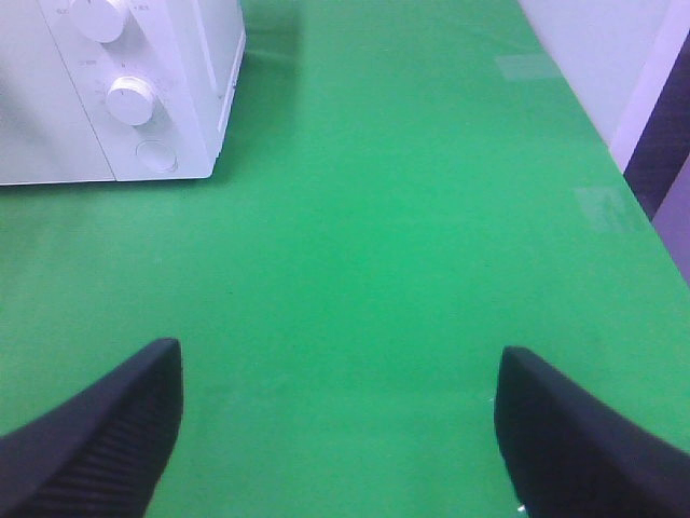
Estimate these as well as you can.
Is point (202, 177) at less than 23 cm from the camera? no
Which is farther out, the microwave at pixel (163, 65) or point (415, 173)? point (415, 173)
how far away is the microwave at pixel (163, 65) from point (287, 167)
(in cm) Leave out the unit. 15.8
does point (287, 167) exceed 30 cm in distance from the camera yes
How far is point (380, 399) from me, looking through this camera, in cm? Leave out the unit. 36.7
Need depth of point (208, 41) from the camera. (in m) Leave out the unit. 0.507
